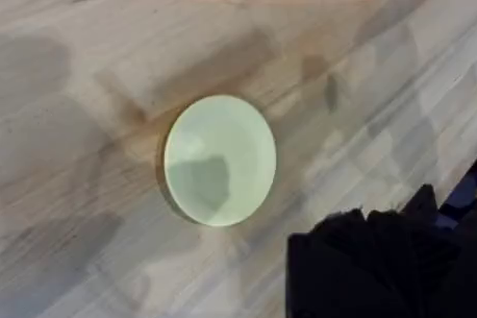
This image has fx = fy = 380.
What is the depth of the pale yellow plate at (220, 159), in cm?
33.3
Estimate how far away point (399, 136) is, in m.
0.528
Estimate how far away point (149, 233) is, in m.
0.301
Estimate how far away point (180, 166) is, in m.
0.310
